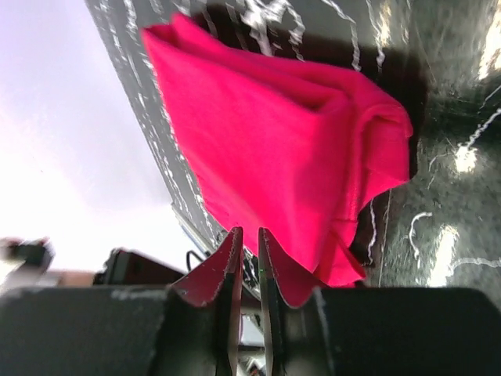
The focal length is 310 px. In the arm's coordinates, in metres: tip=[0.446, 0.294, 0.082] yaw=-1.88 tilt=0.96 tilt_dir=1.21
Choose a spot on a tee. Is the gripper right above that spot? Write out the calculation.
Tee: pixel (282, 157)
Where the gripper would land: (299, 202)
Error right in the image ≈ -0.018 m
Error up in the image ≈ 0.016 m
Image right, in the arm's axes = (cos(yaw), sin(yaw)) = (cos(-1.88), sin(-1.88)) = (-0.304, -0.953)
Image up, in the arm's axes = (-sin(yaw), cos(yaw)) = (0.953, -0.304)
Move = error right × image right + error up × image up = -0.018 × (-0.304, -0.953) + 0.016 × (0.953, -0.304) = (0.021, 0.012) m
New position = tip + move = (0.446, 0.294) + (0.021, 0.012) = (0.467, 0.306) m
Length of the move = √(0.021² + 0.012²) = 0.024 m
Lined up (within 0.02 m)? 0.024 ≥ 0.02, so no
